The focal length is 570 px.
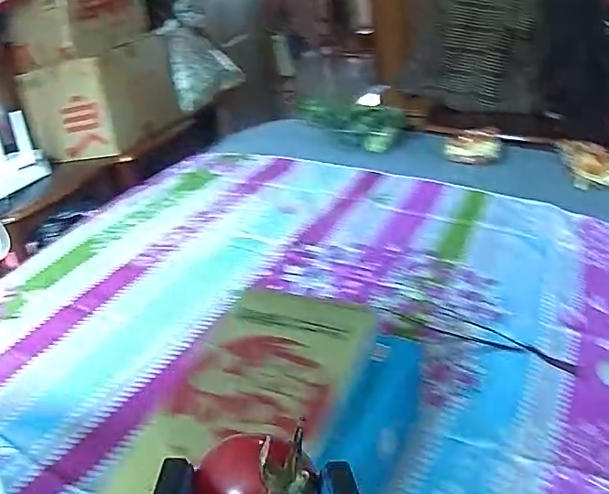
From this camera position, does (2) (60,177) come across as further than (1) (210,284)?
Yes

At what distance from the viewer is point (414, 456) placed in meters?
0.455

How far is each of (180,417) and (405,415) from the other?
0.198m

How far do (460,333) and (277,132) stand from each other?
0.828 m

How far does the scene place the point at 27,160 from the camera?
1479 mm

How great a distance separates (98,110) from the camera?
1.567 m

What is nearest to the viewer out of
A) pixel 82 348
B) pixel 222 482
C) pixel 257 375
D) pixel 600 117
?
pixel 222 482

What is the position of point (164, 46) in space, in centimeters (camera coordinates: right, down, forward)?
(-46.9, -71.4, 183.7)

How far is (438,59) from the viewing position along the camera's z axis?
1.846 metres

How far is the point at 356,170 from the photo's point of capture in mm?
1062

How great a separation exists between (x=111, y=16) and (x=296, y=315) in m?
1.583

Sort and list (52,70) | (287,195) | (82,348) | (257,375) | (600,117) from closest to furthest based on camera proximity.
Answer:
1. (257,375)
2. (82,348)
3. (287,195)
4. (600,117)
5. (52,70)

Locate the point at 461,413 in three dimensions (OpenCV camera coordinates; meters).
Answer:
(0.150, 0.153, 0.499)

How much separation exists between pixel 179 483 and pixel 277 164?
1036 mm

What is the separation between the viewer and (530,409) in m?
0.497

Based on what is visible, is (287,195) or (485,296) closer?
(485,296)

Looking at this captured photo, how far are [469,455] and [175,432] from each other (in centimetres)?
25.9

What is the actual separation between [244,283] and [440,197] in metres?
0.408

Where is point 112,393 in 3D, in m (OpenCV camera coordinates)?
(-0.197, 0.148, 0.540)

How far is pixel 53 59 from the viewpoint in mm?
1546

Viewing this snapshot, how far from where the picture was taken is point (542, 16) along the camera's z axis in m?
1.541

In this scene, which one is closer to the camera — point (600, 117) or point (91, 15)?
point (600, 117)

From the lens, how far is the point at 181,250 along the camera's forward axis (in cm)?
81.1
